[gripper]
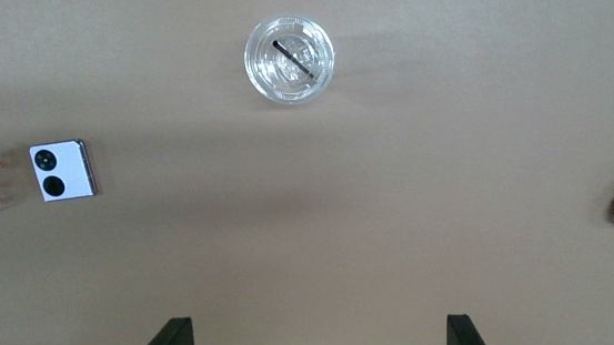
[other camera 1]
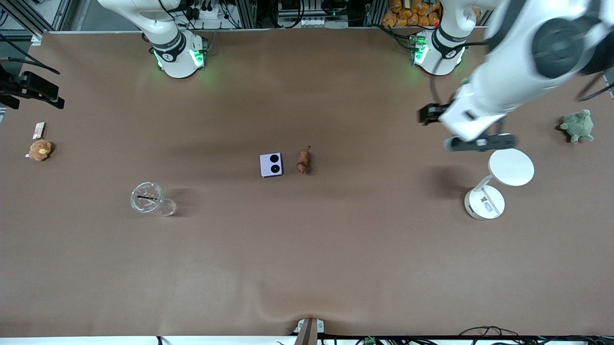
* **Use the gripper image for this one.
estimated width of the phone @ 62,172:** 3.2 inches
